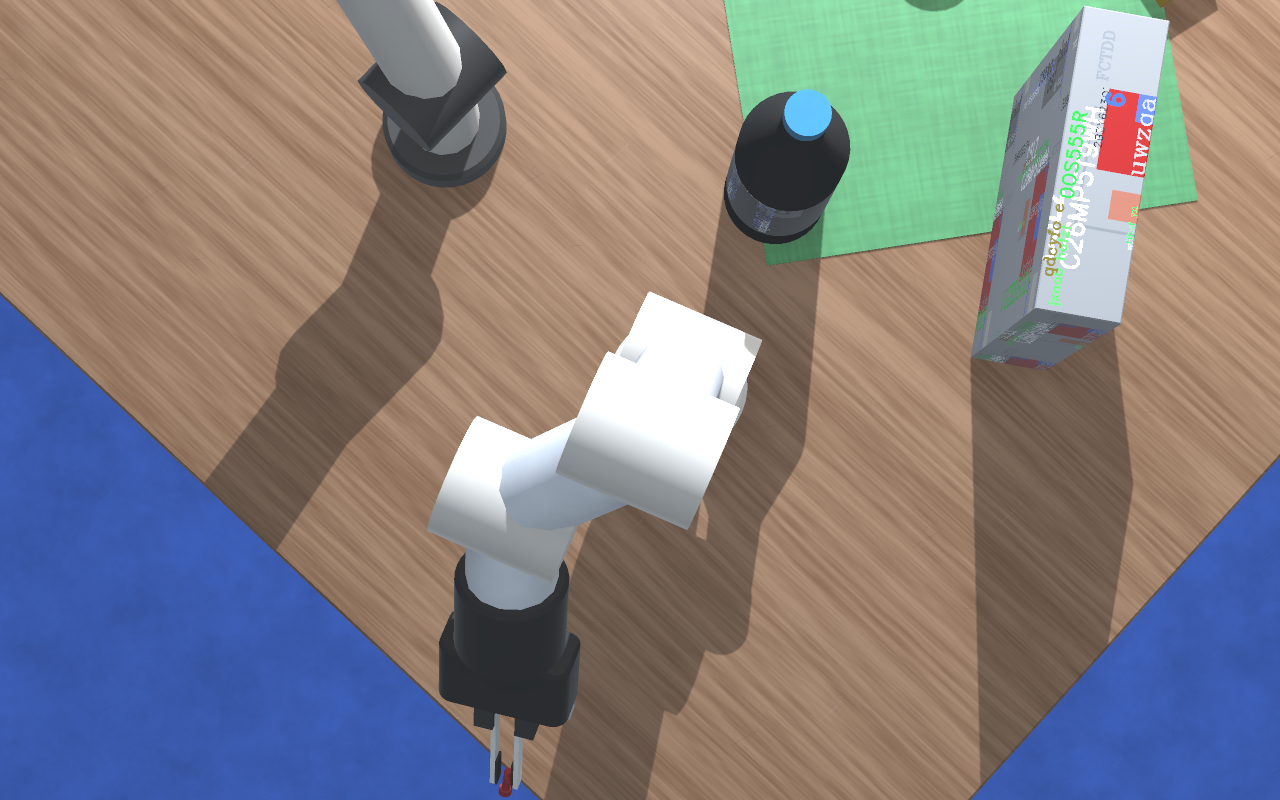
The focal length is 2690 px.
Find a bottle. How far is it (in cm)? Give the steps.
Location: (786, 166)
Opposite edges: (735, 148), (837, 182)
Span in pixels = √((837 − 735)² + (182 − 148)²) = 108 px
Actual span ≈ 7.2 cm
Depth = focal length × actual span / span in pixels = 2690 × 7.2 / 108 = 179.3 cm
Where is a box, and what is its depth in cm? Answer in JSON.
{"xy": [1071, 191], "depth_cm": 171.1}
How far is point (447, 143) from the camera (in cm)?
192.0
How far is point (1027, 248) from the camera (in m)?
1.785
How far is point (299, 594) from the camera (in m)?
2.792
